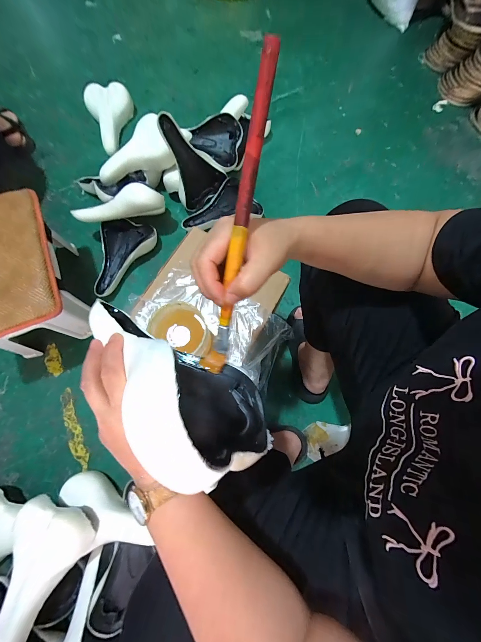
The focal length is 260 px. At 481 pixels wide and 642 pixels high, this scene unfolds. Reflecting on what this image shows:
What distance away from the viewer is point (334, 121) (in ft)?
3.325

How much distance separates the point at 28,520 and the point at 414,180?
58.54 inches

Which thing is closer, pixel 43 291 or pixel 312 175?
pixel 43 291

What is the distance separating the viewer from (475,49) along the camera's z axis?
1014 millimetres

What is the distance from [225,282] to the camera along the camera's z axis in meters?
0.250

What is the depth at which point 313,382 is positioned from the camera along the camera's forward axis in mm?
617

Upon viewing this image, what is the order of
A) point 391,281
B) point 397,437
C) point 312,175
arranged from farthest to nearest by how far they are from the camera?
point 312,175
point 391,281
point 397,437

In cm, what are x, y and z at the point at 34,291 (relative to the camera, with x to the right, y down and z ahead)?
(-42.2, -6.0, 52.4)

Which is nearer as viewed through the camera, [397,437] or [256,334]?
[397,437]

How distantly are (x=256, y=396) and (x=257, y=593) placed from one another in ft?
0.521

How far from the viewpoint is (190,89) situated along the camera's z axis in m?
0.938

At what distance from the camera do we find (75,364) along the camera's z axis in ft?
2.332

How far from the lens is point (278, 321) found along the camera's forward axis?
1.667 ft

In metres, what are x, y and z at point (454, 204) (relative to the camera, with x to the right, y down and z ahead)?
(0.815, -0.444, 0.972)

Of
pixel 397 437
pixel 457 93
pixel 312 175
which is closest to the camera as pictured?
pixel 397 437

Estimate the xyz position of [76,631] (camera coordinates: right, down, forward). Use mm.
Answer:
(-307, 579, 478)

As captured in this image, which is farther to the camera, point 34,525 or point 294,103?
point 294,103

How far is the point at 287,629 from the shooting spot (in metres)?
0.190

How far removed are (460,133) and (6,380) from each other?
179.9cm

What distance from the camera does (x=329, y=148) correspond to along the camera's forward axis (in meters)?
0.971

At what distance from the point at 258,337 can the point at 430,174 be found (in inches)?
40.01

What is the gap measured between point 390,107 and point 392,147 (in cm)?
31.0

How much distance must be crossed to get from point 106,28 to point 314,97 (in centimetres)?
88.7
